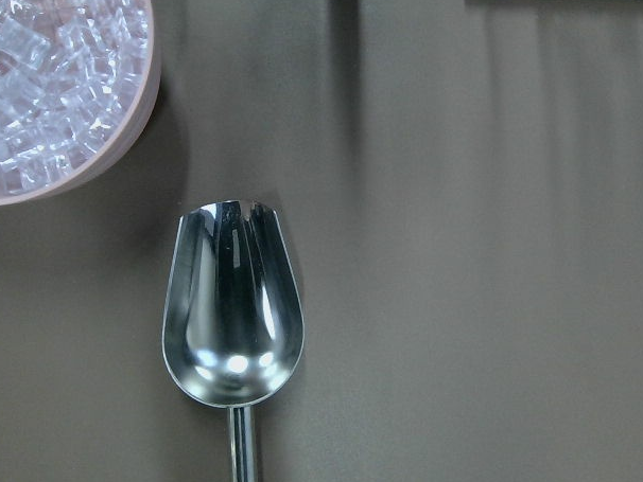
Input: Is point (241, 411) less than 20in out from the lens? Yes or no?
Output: Yes.
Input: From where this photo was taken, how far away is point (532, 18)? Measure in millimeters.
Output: 389mm.
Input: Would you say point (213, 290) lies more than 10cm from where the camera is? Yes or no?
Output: Yes.
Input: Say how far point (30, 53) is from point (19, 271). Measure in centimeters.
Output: 16cm.
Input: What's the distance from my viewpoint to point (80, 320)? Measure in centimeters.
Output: 38cm.
